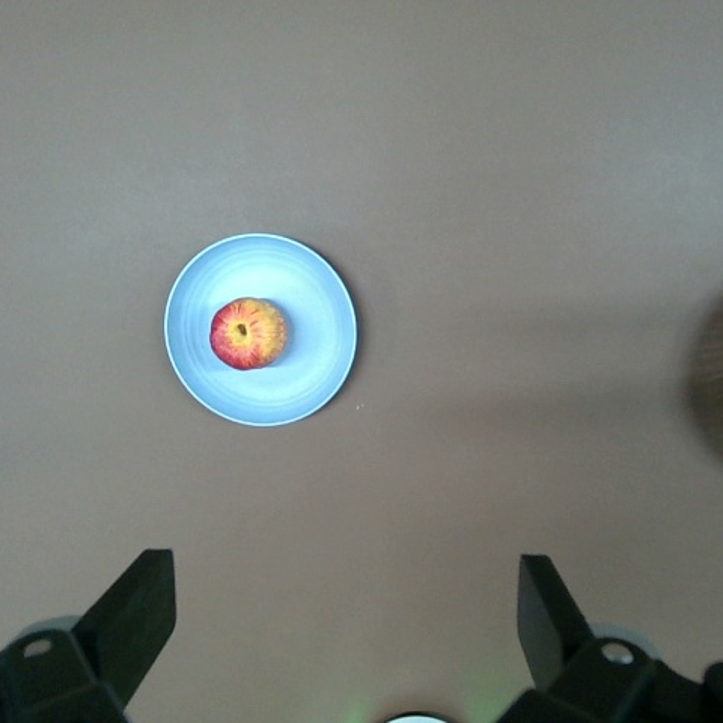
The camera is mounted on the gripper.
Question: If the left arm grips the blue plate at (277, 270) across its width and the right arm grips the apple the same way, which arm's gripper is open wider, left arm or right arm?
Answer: Left arm.

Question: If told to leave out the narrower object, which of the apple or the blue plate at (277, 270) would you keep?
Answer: The blue plate.

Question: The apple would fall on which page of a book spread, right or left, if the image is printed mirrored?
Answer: Right.

